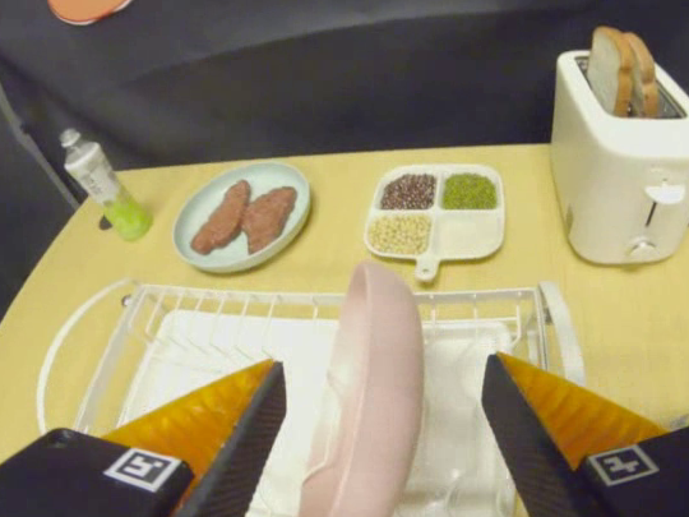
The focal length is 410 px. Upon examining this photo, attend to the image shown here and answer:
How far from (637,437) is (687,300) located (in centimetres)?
35.0

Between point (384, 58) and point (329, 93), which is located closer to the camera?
point (384, 58)

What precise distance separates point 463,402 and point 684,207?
279 millimetres

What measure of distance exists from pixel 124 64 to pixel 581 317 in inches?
32.76

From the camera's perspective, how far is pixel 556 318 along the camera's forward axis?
0.24m

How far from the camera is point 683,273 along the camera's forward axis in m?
0.32

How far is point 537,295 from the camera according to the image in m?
0.29

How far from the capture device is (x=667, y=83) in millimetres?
276

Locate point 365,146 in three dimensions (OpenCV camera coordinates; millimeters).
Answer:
(35, -221, 685)

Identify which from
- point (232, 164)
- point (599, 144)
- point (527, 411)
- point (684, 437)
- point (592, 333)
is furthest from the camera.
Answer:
point (232, 164)

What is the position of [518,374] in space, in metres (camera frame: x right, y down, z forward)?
(0.057, 0.047, 0.126)

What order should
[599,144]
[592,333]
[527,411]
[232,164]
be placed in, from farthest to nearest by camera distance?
[232,164]
[592,333]
[599,144]
[527,411]

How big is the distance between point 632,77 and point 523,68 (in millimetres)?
275

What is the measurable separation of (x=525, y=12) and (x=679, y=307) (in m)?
0.48

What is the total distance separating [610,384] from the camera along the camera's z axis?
0.29m

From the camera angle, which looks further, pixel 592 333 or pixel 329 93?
pixel 329 93

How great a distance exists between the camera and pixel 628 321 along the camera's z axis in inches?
12.57

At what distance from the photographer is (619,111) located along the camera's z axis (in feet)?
0.96

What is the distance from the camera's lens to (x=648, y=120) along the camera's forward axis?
25.8 cm

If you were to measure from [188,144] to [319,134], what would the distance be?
280 millimetres

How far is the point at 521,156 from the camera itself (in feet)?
1.69

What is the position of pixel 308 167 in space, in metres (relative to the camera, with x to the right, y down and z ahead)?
(-0.058, -0.158, 0.619)
